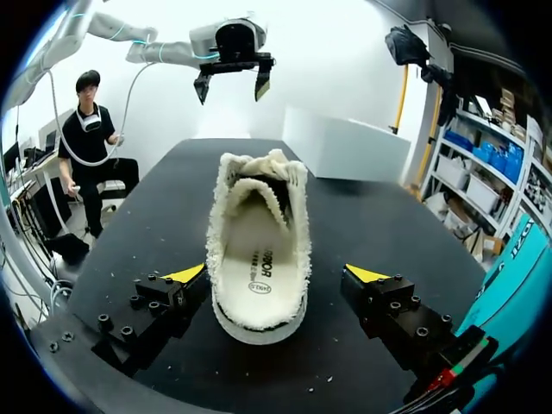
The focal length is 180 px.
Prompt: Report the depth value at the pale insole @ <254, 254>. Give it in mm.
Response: 152

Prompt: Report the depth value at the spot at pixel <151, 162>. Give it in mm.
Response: 1395

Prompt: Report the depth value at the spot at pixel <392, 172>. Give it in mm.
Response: 437

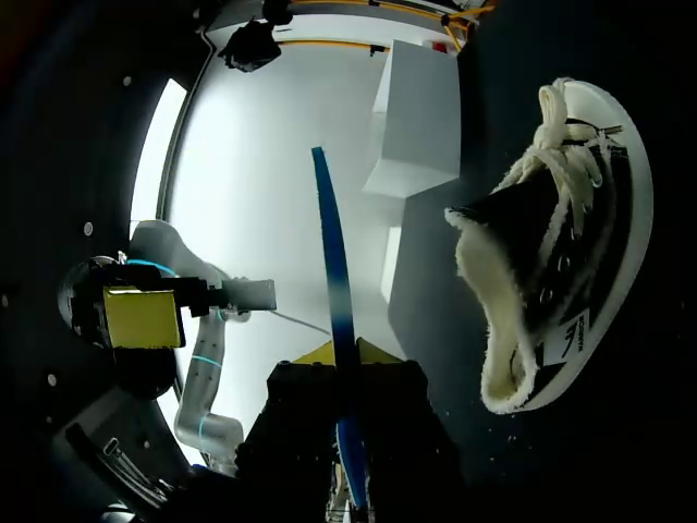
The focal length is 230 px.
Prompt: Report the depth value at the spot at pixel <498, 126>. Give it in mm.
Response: 222

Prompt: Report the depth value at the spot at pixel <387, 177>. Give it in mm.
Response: 459

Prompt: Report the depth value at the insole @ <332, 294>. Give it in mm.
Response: 92

